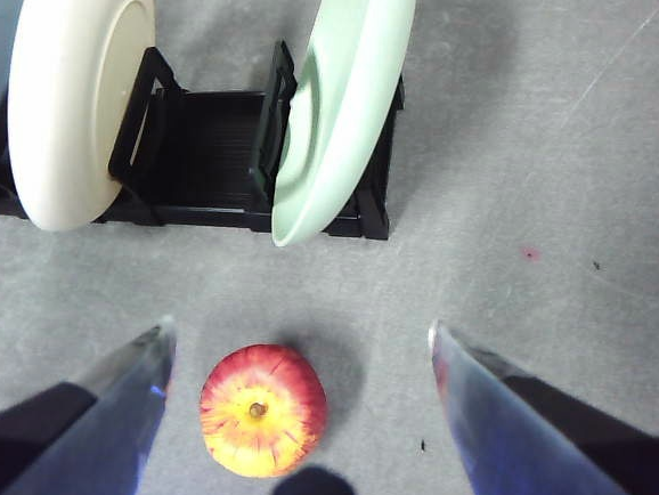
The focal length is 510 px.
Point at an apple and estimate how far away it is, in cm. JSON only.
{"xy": [262, 397], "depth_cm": 28.2}
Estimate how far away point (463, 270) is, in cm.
33.3
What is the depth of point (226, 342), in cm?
35.8
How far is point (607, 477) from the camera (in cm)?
7.0
